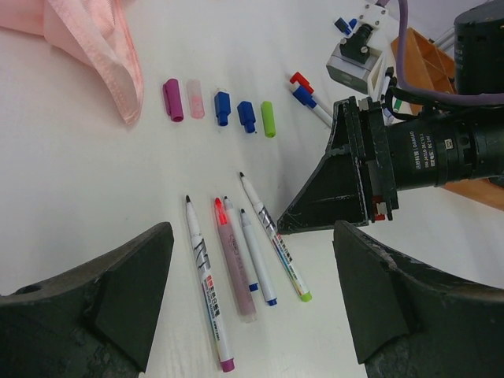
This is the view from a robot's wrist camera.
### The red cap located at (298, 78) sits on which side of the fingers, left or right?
Relative to my fingers, the red cap located at (298, 78) is on my right.

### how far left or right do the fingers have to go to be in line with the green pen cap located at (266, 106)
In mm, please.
The left-right offset of the green pen cap located at (266, 106) with respect to the end effector is 15 millimetres right.

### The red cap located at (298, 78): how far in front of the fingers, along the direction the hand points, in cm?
Looking down the gripper's axis, the fingertips are behind the red cap located at (298, 78) by 28.6 centimetres.

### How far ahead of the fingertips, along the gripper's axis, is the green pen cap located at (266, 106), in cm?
The green pen cap located at (266, 106) lies ahead of the gripper tips, along the gripper axis, by 21.2 centimetres.

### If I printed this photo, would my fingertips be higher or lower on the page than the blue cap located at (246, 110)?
The fingertips are lower in the photo.

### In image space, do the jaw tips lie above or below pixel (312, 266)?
In the photo, the jaw tips are above pixel (312, 266).

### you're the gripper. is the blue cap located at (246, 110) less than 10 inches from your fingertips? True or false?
True.

